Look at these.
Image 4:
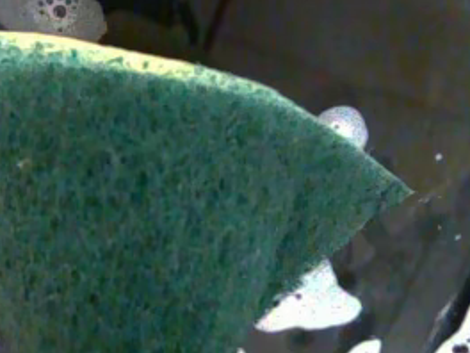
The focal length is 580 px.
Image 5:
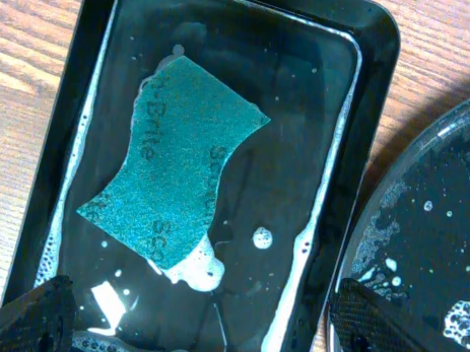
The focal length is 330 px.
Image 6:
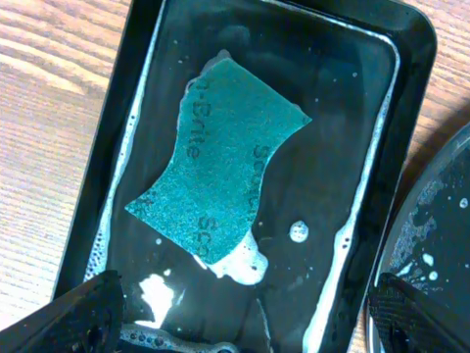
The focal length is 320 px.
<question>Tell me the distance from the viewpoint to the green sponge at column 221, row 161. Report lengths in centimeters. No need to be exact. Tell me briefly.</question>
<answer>Close to 20cm.</answer>
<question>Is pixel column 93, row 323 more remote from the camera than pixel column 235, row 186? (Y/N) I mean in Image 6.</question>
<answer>N.</answer>
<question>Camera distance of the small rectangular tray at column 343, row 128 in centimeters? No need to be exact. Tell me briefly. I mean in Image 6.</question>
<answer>23cm from the camera.</answer>
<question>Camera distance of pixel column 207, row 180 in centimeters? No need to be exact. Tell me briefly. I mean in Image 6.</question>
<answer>20cm or so.</answer>
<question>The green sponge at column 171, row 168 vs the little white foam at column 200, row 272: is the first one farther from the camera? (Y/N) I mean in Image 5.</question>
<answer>N.</answer>
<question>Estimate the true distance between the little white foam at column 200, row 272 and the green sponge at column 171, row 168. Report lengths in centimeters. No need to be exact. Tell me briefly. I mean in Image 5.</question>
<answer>Just about 8cm.</answer>
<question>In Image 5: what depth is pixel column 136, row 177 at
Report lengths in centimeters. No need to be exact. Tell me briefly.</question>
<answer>19cm.</answer>
